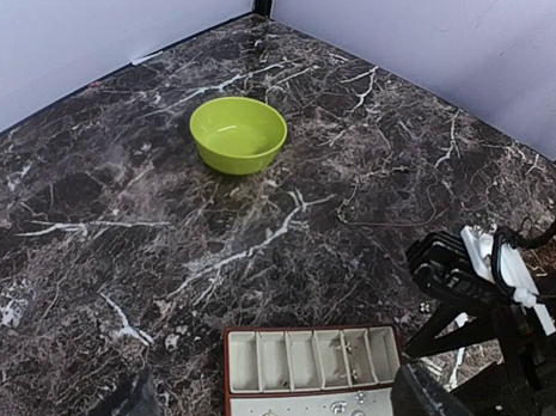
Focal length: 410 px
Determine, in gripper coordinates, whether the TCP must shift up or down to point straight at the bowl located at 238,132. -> Down.
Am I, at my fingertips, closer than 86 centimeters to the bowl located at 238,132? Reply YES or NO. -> YES.
